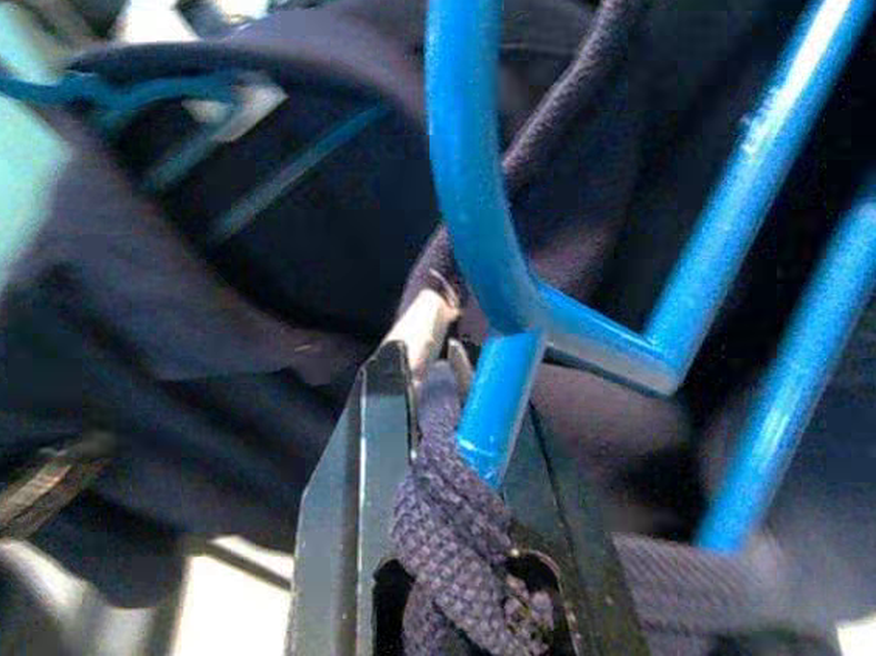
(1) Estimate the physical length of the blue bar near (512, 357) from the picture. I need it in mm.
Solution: 16 millimeters.
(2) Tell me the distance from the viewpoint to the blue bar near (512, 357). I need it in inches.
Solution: 2.8 inches.
